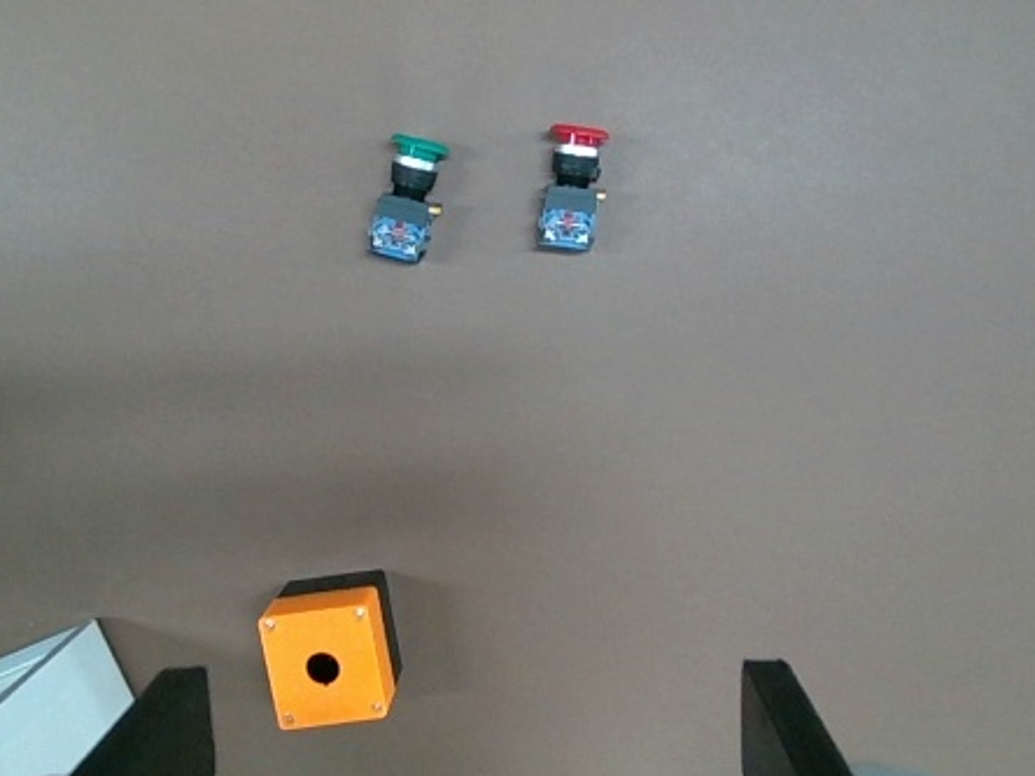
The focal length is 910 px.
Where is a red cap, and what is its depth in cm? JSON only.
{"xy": [574, 136], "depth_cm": 56.7}
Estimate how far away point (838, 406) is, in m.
0.612
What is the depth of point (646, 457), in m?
0.619
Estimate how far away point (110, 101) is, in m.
0.595
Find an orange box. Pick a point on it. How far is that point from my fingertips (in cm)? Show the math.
Where the fingertips would meet: at (477, 679), depth ≈ 16.4 cm
Orange box: at (332, 655), depth ≈ 58.5 cm
Ahead = object depth - fingertip depth = 58.5 - 16.4 = 42.1 cm
Right of the fingertips ≈ -12.2 cm
Down from the fingertips ≈ 13.9 cm
Straight-line distance = √(ahead² + right² + down²) = √(42.1² + (-12.2)² + 13.9²) = 46.0 cm
